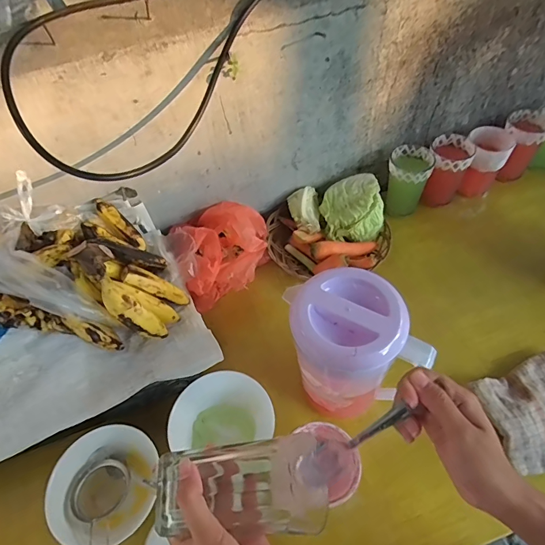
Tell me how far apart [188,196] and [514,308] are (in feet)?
1.928

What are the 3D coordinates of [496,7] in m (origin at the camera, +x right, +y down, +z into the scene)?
(0.347, -0.410, 0.626)

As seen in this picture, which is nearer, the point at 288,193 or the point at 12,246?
the point at 12,246

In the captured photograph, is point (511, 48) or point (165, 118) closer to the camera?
point (165, 118)

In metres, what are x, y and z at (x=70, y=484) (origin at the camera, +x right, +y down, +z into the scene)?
(-0.268, 0.282, 0.538)

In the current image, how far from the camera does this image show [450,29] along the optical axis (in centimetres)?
62.9

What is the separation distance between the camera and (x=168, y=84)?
54.6 cm

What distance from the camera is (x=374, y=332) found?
0.424 metres

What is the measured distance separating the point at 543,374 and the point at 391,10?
1.845 feet

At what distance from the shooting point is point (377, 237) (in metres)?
0.750

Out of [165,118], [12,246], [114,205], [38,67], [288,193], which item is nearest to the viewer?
[38,67]

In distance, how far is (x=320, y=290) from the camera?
1.509 ft

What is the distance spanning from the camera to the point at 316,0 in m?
0.532

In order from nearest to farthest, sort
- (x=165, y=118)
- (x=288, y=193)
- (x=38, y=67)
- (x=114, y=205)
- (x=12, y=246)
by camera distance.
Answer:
(x=38, y=67), (x=12, y=246), (x=165, y=118), (x=114, y=205), (x=288, y=193)

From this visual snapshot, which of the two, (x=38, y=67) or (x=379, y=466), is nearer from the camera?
(x=38, y=67)

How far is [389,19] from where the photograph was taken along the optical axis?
1.907 ft

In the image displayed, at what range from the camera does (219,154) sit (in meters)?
0.667

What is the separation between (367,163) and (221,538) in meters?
0.685

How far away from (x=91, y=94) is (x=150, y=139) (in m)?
0.101

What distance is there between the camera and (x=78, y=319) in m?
0.532

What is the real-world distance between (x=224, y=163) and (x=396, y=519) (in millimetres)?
578

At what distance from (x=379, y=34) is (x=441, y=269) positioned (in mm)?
389

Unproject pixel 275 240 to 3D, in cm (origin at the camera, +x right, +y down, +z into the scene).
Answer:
(0.5, -6.0, 76.6)
